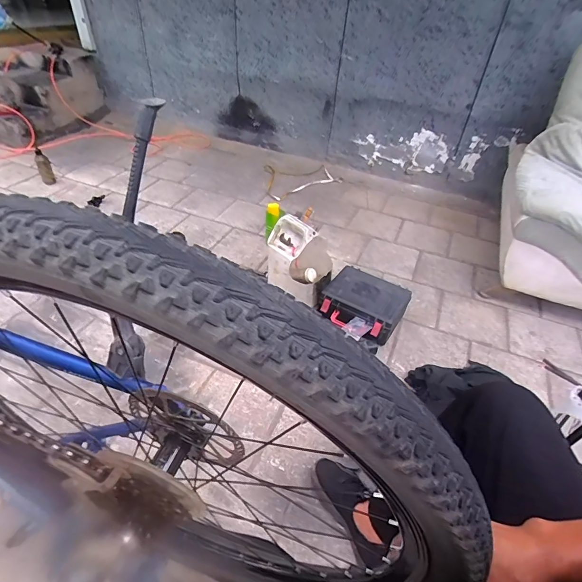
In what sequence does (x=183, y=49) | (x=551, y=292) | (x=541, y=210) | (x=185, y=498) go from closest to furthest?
(x=185, y=498)
(x=541, y=210)
(x=551, y=292)
(x=183, y=49)

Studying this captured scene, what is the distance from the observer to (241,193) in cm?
198.0

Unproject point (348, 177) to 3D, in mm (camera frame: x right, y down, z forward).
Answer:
(333, -661, 2133)

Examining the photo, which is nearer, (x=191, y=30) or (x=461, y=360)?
(x=461, y=360)

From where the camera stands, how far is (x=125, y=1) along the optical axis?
2.00 metres

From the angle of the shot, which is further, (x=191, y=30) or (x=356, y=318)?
(x=191, y=30)

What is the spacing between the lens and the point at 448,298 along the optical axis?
1.48m

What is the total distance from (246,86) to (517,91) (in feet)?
4.58

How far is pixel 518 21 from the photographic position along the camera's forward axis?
1484mm

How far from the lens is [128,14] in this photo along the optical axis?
204.2 cm

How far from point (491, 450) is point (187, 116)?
240.3 cm

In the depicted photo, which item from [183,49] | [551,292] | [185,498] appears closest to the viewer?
[185,498]

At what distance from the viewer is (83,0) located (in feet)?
6.94

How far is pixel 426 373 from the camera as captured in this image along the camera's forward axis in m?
1.09

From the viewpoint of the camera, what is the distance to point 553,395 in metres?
1.16

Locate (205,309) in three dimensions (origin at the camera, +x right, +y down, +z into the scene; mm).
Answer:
(-43, 9, 183)

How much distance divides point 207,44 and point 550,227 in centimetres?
192.4

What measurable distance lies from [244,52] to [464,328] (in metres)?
1.81

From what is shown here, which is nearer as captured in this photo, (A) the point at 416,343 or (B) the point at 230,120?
(A) the point at 416,343

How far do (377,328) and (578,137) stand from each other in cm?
108.5

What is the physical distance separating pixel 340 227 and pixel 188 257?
1704 mm

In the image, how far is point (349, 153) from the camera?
2113 millimetres

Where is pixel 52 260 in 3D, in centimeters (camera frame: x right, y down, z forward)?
(-12.4, -1.6, 19.0)
